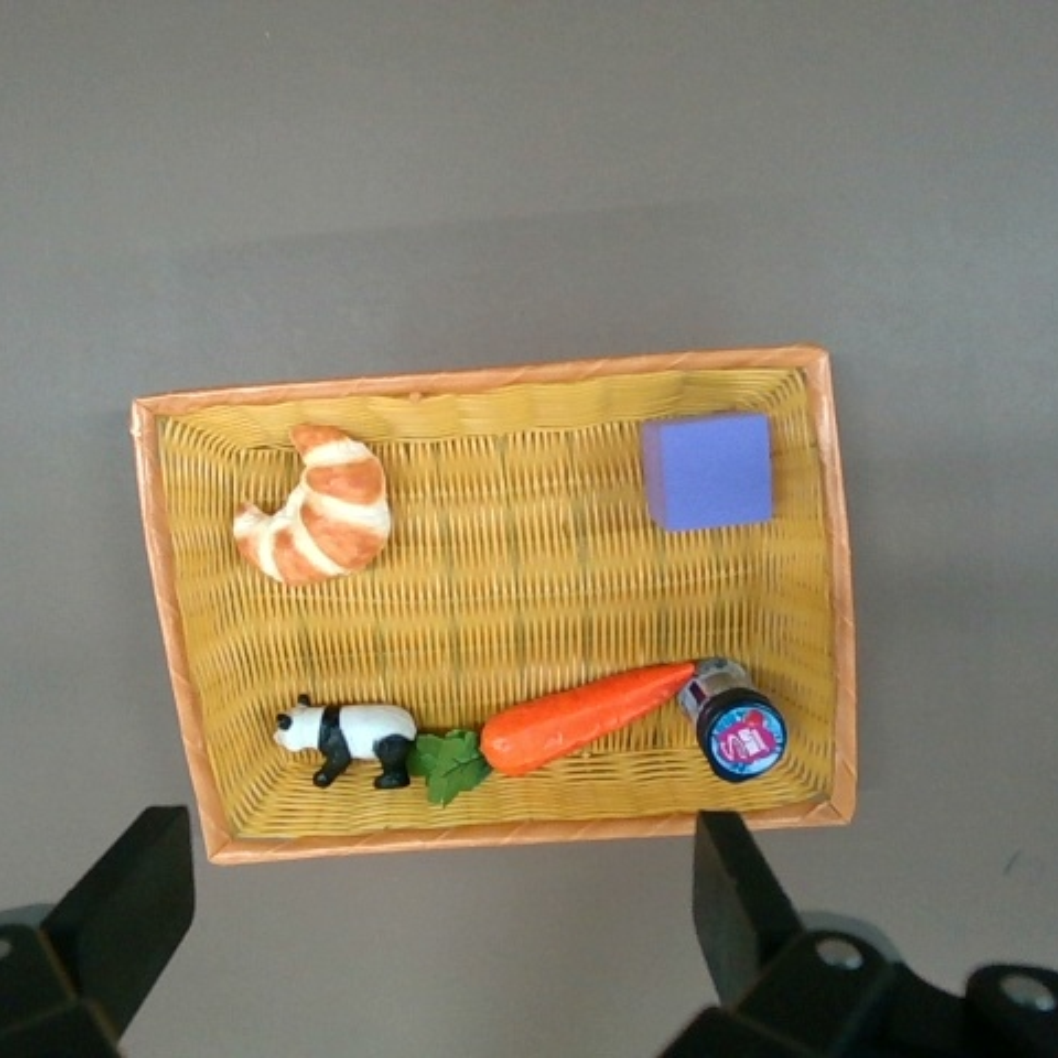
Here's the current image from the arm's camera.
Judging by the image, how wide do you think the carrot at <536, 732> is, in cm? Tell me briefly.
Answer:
In reality, the carrot at <536, 732> is 3.4 cm wide.
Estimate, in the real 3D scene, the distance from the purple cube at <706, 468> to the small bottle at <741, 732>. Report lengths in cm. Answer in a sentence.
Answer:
The distance of the purple cube at <706, 468> from the small bottle at <741, 732> is about 14.9 cm.
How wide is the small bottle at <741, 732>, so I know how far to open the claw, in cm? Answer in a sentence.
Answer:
The real-world width of the small bottle at <741, 732> is close to 4.4 cm.
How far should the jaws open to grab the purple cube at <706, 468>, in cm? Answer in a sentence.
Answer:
To grasp the purple cube at <706, 468>, the gripper must open about 7.1 cm.
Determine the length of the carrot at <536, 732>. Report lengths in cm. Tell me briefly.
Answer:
At its longest, the carrot at <536, 732> measures roughly 14.0 cm.
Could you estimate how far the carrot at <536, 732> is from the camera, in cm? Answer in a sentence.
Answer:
The z-distance from the camera to the carrot at <536, 732> is 53.3 cm.
